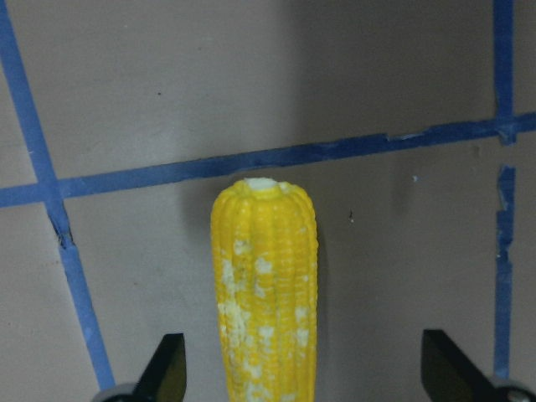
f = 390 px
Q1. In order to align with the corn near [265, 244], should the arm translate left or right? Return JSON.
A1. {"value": "left"}

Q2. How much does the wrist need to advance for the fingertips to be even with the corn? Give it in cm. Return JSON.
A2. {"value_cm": 0.7}

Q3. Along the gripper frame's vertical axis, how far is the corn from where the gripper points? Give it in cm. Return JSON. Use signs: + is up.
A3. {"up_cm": 3.9}

